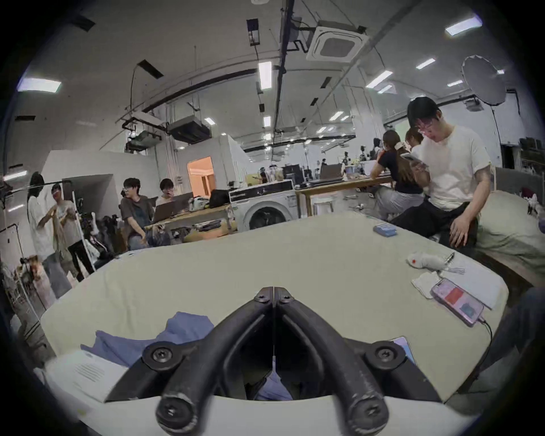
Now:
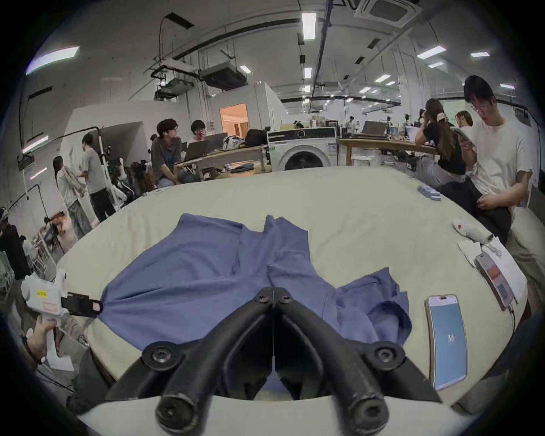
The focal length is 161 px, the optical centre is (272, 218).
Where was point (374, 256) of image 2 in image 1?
[324, 317]
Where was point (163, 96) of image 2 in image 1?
[133, 149]
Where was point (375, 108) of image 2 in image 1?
[333, 145]
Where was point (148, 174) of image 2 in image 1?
[119, 230]
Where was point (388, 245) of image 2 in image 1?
[338, 303]
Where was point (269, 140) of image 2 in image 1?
[231, 199]
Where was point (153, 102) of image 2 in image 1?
[124, 154]
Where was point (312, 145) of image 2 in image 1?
[272, 200]
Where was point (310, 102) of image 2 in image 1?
[272, 148]
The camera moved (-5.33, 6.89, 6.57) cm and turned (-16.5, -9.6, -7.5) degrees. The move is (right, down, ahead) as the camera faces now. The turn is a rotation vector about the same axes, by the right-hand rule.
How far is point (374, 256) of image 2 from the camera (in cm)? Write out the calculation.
Match in image 1: (324, 317)
Lens distortion: too large to triangulate
Depth ~ 26.4 cm
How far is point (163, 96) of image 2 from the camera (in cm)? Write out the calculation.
Match in image 1: (133, 149)
Lens distortion: too large to triangulate
Depth ~ 379.3 cm
